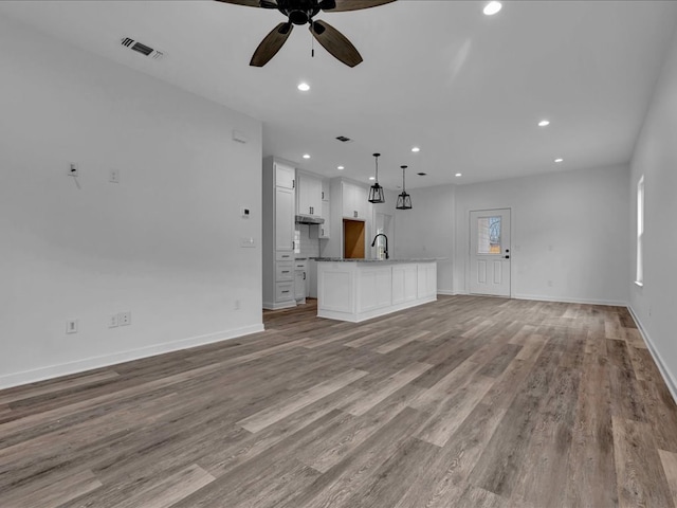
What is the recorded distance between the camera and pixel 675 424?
2.08 m

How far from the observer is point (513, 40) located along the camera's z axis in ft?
9.27

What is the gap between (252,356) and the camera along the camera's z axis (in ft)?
11.3

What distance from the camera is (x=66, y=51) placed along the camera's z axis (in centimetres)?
295

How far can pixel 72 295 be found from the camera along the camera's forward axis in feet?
9.67

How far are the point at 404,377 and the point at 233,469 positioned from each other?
5.31 feet

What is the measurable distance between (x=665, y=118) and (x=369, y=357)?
351 cm

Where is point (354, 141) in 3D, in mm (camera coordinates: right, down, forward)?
(263, -1807, 5426)

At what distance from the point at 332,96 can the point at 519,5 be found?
1994 mm

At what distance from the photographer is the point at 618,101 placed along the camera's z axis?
12.9 feet

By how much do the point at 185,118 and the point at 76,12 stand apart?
127 cm

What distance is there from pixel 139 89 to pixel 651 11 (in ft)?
14.4

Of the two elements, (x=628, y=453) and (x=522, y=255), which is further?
(x=522, y=255)

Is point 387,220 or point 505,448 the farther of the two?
point 387,220

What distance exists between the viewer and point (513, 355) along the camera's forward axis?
348cm

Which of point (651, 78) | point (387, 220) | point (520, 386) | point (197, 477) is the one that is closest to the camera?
point (197, 477)

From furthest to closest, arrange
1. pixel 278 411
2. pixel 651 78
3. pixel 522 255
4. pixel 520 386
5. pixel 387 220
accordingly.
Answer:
pixel 387 220
pixel 522 255
pixel 651 78
pixel 520 386
pixel 278 411

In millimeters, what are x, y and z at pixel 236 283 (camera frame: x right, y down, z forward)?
(-1280, 365, 4242)

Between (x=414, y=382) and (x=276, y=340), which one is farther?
(x=276, y=340)

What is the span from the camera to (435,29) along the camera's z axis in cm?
270

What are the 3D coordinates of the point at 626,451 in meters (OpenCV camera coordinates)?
(1.53, 1.05, 1.80)

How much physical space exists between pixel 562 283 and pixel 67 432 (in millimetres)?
8279

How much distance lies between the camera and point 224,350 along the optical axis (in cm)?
363
